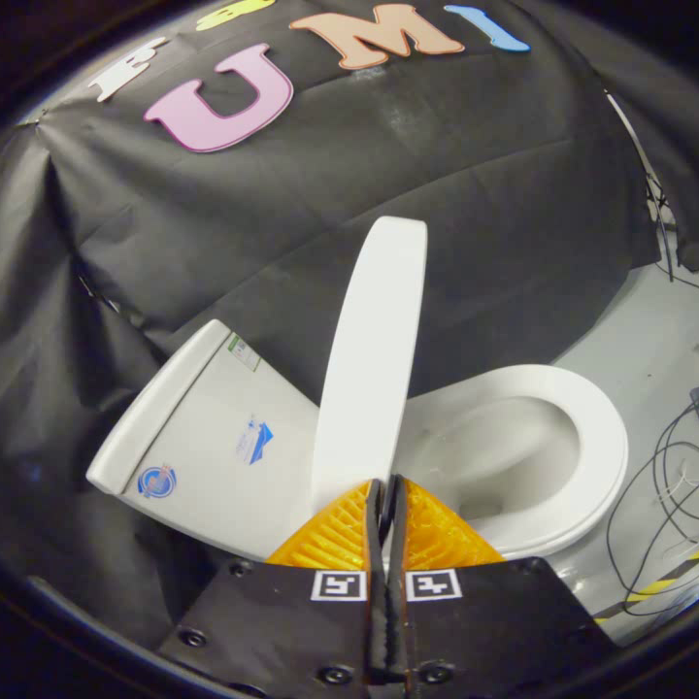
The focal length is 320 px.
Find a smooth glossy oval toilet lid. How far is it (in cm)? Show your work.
Pixel: (377, 326)
Edge pixels: (329, 359), (410, 374)
Apparent size = √((410 - 329)² + (374 - 359)²) = 82 px
Real size ≈ 3.3 cm
Depth = focal length · real size / apparent size = 320 · 3.3 / 82 = 12.9 cm
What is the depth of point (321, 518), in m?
0.103
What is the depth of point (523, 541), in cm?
26.7
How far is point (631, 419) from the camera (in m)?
0.616
